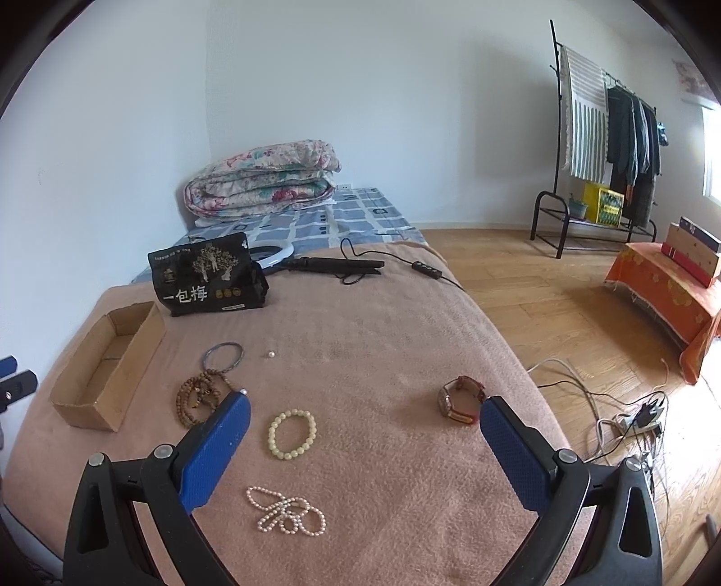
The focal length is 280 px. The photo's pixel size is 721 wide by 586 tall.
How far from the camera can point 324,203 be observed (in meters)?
1.233

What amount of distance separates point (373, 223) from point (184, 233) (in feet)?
3.049

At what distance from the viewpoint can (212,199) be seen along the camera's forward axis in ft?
3.518

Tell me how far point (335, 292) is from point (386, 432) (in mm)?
309

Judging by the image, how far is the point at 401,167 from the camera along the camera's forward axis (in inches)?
61.73

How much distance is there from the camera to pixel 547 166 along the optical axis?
1.551m

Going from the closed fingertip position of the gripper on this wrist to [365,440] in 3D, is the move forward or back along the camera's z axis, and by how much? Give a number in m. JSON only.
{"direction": "forward", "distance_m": 0.142}

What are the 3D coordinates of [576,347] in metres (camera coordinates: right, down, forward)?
(0.775, 0.126, 0.783)

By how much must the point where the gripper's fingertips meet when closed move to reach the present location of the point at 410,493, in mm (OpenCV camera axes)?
(44, 132, 87)

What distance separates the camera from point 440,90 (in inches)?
50.12

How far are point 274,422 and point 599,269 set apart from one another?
6.478 ft

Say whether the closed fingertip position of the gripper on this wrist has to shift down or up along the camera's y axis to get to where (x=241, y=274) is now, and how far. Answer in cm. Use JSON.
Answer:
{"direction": "up", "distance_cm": 10.5}

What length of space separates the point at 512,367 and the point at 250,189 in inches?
48.27

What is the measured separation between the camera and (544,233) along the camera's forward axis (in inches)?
68.15

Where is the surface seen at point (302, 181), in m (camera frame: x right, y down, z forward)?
(-0.268, -0.588, 1.128)

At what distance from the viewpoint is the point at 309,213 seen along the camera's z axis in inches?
43.21

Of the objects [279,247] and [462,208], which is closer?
[279,247]

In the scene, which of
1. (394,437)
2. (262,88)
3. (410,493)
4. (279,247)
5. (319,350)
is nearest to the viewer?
(410,493)

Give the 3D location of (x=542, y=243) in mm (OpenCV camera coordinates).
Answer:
(1272, -489, 1616)

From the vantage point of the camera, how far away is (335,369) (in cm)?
35.8

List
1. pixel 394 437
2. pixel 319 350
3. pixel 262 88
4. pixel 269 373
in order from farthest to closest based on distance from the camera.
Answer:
pixel 262 88
pixel 319 350
pixel 269 373
pixel 394 437

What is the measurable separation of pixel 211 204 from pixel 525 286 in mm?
1511

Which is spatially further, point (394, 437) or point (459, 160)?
point (459, 160)

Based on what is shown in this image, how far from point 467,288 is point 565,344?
493 millimetres

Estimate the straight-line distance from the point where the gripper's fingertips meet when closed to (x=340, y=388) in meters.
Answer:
0.212

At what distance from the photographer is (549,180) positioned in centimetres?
161.6
